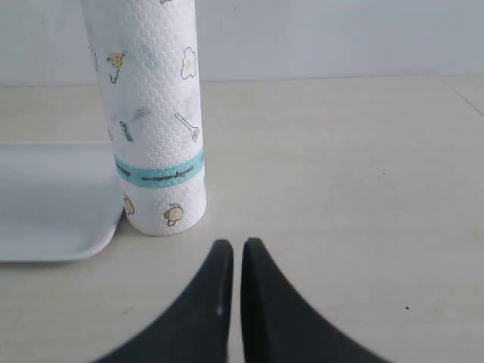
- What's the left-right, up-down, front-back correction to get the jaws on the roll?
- left 2.7 in, up 0.3 in and forward 7.5 in
